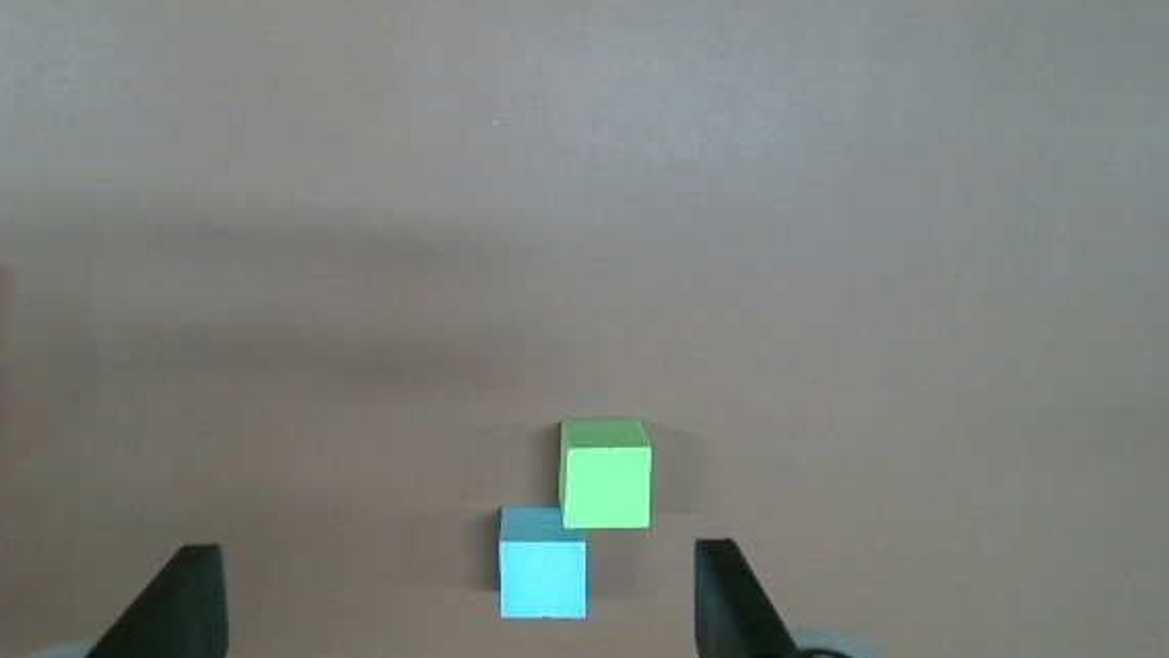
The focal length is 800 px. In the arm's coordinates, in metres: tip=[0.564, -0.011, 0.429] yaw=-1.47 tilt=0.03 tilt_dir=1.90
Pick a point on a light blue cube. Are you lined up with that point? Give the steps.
Light blue cube: at (543, 566)
Going straight down, the gripper lands at: (512, 269)
Offset right in the picture ≈ 0.020 m
Offset up in the picture ≈ -0.205 m
Picture right, in the arm's axes = (cos(yaw), sin(yaw)) = (cos(-1.47), sin(-1.47)) = (0.101, -0.995)
Picture up, in the arm's axes = (-sin(yaw), cos(yaw)) = (0.995, 0.101)
Move = offset right × picture right + offset up × picture up = 0.020 × (0.101, -0.995) + (-0.205) × (0.995, 0.101) = (-0.202, -0.041) m
Goal = tip + move = (0.564, -0.011) + (-0.202, -0.041) = (0.362, -0.052) m
Distance to move = √((-0.202)² + (-0.041)²) = 0.206 m
Lined up (within 0.02 m)? 0.206 ≥ 0.02, so no
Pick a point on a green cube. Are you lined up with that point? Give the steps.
Green cube: at (607, 473)
Going straight down, the gripper lands at: (512, 269)
Offset right in the picture ≈ 0.066 m
Offset up in the picture ≈ -0.135 m
Picture right, in the arm's axes = (cos(yaw), sin(yaw)) = (cos(-1.47), sin(-1.47)) = (0.101, -0.995)
Picture up, in the arm's axes = (-sin(yaw), cos(yaw)) = (0.995, 0.101)
Move = offset right × picture right + offset up × picture up = 0.066 × (0.101, -0.995) + (-0.135) × (0.995, 0.101) = (-0.128, -0.079) m
Goal = tip + move = (0.564, -0.011) + (-0.128, -0.079) = (0.436, -0.090) m
Distance to move = √((-0.128)² + (-0.079)²) = 0.150 m
Lined up (within 0.02 m)? 0.150 ≥ 0.02, so no
